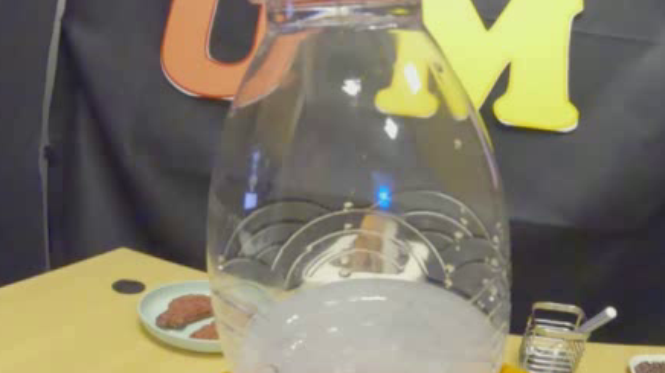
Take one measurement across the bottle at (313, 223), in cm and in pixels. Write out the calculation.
Physical span: about 5.8 cm
Opposite edges: (209, 223), (507, 223)
Span in pixels = 507 - 209 = 298 px
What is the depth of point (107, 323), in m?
0.58
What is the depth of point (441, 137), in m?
0.09
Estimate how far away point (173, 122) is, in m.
0.92
